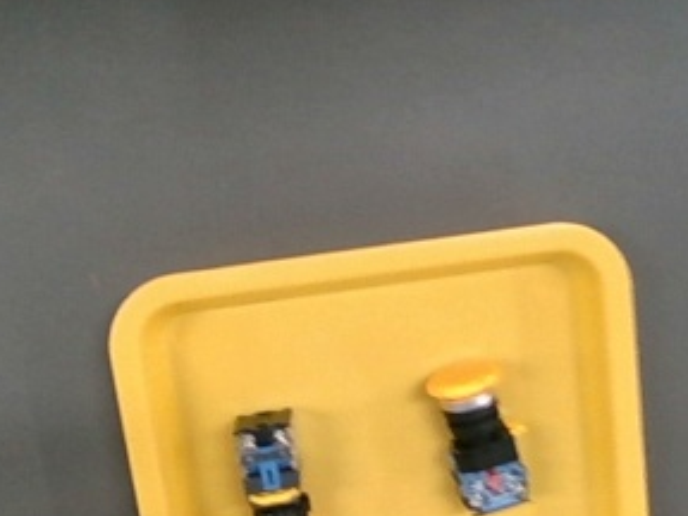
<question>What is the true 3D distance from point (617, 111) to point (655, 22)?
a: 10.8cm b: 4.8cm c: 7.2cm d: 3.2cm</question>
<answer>b</answer>
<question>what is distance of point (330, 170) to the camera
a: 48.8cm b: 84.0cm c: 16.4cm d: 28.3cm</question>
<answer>a</answer>
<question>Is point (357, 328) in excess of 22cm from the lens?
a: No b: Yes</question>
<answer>b</answer>
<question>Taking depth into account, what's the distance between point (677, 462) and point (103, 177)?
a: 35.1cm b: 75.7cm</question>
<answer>a</answer>
